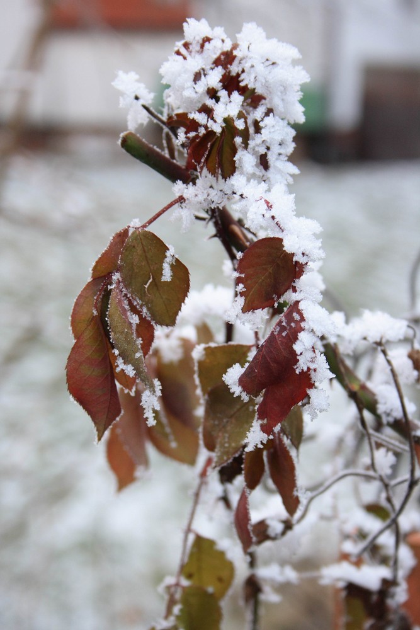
**What's the depth of the spot at pixel (181,174) in this frame? Roughly is fine. Say it as you would aloud.**
Thirty-two centimetres.

**what depth is the frost crystal near (133,97) at
Roughly is fine. Say it as you would aloud.**
Thirty-two centimetres.

**Which is the far one, the brown stem near (185,539) or the spot at pixel (298,310)?**
The brown stem near (185,539).

**How far would I have to move to get from the brown stem near (185,539) to the frost crystal near (133,97) in a straight line? Roughly is fine. Say it as you would aloud.**
Eighteen centimetres.

**Depth reading at the reddish-brown leaf near (277,372)? Roughly is fine. Say it as you would aloud.**
Twenty-eight centimetres.

**How far from the camera would you say the spot at pixel (95,323) is? Roughly is fine. Say it as you would aloud.**
Twenty-nine centimetres.

**Tell me how far into the scene the spot at pixel (253,459) sits, measured from the camera. Roughly is fine. Say it as you would aloud.**
Thirty-two centimetres.

